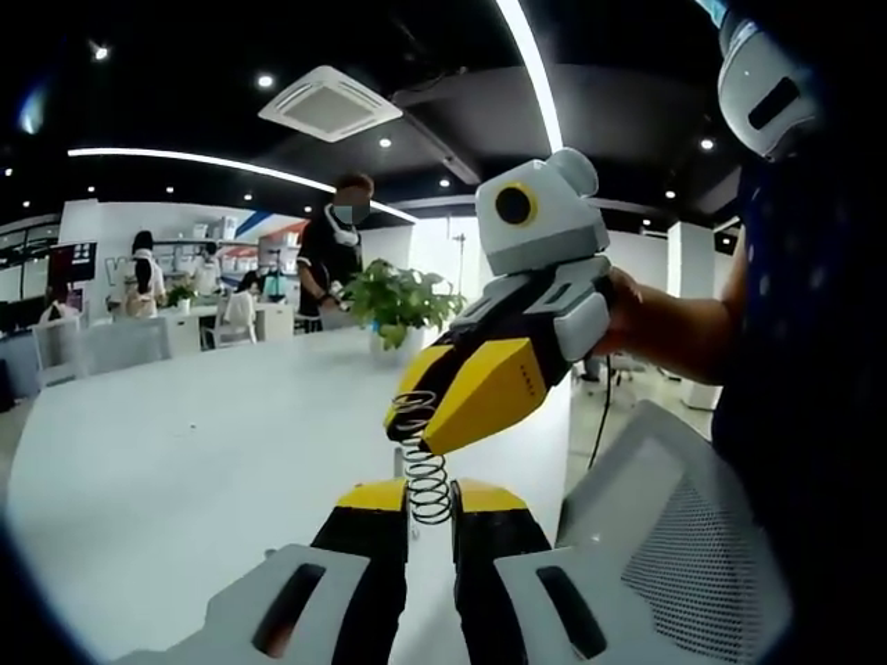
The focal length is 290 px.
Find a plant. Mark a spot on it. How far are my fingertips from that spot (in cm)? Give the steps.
Where the fingertips would meet: at (447, 480), depth ~ 11.6 cm
Plant: at (392, 298), depth ~ 85.4 cm
Ahead = object depth - fingertip depth = 85.4 - 11.6 = 73.8 cm
Right of the fingertips ~ -13.9 cm
Down from the fingertips ~ -19.0 cm
Distance = sqrt(ahead**2 + right**2 + down**2) = sqrt(73.8**2 + (-13.9)**2 + (-19.0)**2) = 77.5 cm
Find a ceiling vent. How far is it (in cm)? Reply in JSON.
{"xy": [330, 107], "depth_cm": 174.3}
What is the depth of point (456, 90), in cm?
224.8
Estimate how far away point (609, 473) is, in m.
0.279
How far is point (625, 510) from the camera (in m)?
0.212
